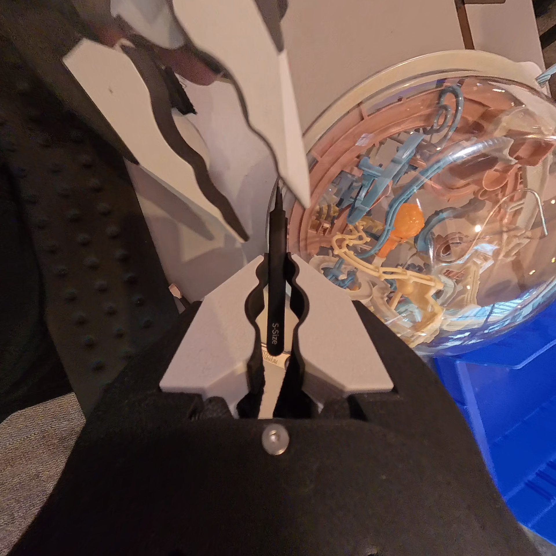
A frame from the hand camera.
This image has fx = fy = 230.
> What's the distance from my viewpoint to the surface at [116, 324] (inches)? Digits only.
8.3
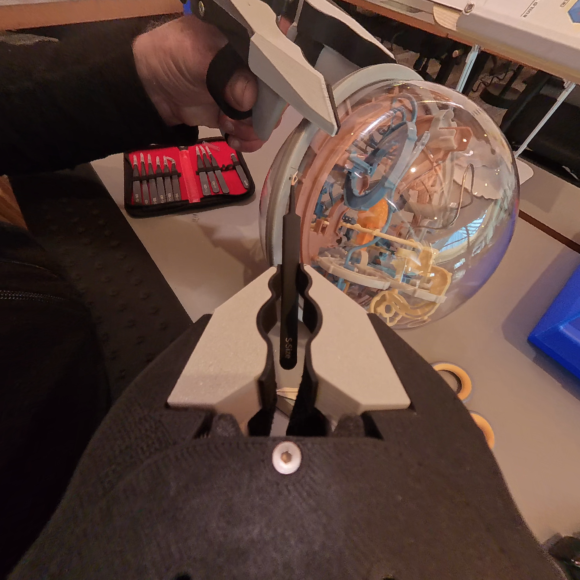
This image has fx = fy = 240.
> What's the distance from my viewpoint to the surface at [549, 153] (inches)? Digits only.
41.6
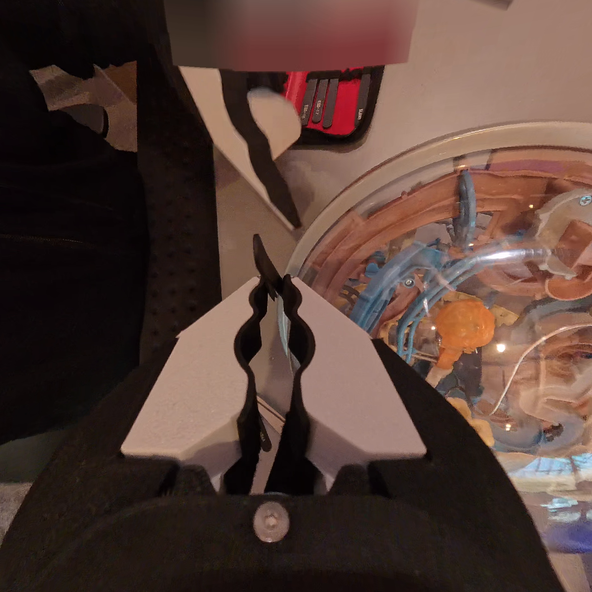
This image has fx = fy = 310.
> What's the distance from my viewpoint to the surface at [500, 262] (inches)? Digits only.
4.9
